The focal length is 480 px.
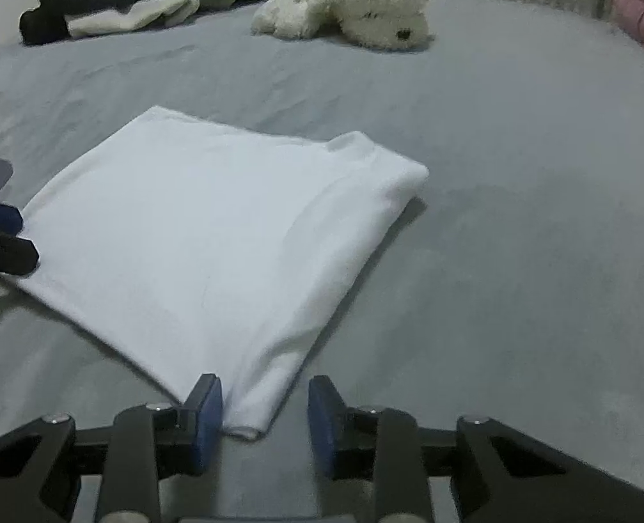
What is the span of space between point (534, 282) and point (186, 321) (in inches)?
6.45

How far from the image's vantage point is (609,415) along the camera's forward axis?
0.157m

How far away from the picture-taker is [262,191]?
0.247 m

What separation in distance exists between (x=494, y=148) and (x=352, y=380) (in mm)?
245

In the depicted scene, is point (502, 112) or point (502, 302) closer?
point (502, 302)

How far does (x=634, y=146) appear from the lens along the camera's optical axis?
1.225 feet

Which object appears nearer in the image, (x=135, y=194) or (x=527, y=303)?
(x=527, y=303)

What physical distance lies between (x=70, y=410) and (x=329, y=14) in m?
0.608

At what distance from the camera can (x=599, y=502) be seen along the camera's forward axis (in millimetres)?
58

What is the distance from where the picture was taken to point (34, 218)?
0.761 ft

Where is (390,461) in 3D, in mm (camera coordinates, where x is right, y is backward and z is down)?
(12, -74, 33)

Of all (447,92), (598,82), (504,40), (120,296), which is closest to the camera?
(120,296)

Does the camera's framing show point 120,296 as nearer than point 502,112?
Yes

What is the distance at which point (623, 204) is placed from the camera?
286mm

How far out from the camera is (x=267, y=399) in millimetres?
159

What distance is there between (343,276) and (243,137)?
13.5 centimetres

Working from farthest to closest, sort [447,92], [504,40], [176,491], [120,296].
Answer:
[504,40] → [447,92] → [120,296] → [176,491]

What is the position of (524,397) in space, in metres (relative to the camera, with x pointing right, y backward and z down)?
(0.079, -0.168, 0.051)

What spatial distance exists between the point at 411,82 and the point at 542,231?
26.9 centimetres

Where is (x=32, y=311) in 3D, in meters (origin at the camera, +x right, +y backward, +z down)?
(-0.136, -0.195, 0.023)

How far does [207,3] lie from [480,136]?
0.798m

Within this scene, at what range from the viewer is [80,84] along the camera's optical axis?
48.5cm

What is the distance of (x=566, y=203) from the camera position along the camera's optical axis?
0.929ft
